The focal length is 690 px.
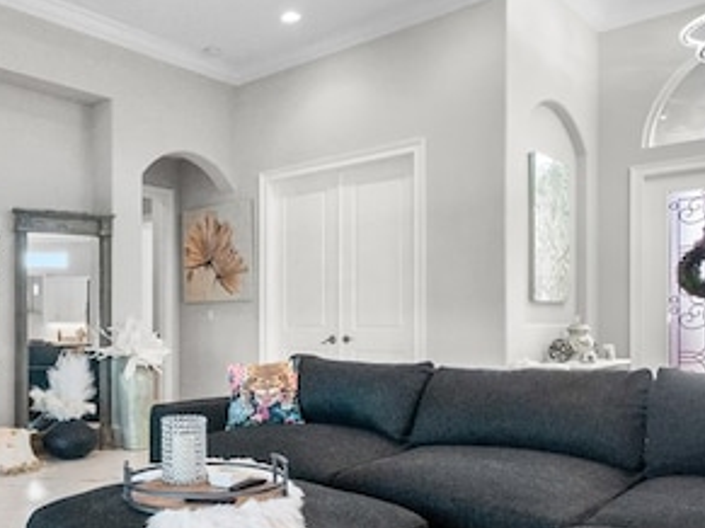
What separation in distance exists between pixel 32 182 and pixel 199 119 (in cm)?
161

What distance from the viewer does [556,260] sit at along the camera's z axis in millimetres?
5510

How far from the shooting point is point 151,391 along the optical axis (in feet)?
17.3

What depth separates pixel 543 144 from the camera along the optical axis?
556 cm

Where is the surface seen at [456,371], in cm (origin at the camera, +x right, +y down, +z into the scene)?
(46, 53, 341)

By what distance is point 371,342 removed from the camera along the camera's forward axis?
17.7 feet

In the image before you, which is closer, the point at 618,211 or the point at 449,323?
the point at 449,323

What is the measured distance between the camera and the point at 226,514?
5.46 ft

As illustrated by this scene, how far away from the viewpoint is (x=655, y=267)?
610 centimetres

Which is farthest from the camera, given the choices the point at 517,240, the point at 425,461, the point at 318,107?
the point at 318,107

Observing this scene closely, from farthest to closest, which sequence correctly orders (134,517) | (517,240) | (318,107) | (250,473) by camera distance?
(318,107) > (517,240) > (250,473) > (134,517)

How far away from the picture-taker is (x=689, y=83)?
6149 millimetres

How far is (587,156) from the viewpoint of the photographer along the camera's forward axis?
6.20m

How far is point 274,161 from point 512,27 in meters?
2.02

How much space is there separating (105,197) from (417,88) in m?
2.45

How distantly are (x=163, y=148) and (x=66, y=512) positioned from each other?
4222mm

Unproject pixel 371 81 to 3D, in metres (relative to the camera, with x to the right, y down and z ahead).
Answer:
(0.08, -1.34, 5.51)

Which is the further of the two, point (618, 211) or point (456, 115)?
point (618, 211)

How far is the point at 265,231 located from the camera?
19.7ft

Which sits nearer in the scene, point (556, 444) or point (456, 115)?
point (556, 444)

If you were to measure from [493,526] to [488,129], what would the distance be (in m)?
3.19

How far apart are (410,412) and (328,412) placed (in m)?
0.42

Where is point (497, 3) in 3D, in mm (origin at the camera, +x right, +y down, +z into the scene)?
(854, -1643, 4993)
